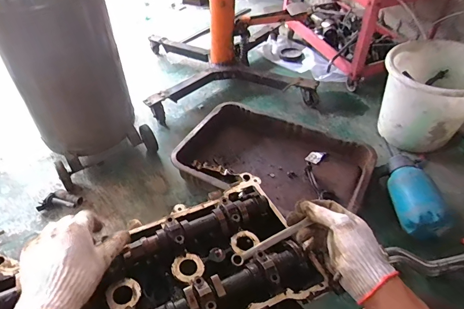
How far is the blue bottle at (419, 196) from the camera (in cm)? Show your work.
Edge pixels: (393, 155), (437, 237)
True span ≈ 31.3 cm
Span in pixels = sqrt((437 - 393)^2 + (237 - 155)^2) = 93 px
Focal length ≈ 330 px
Distance = focal length * true span / span in pixels = 330 * 31.3 / 93 = 111.1 cm
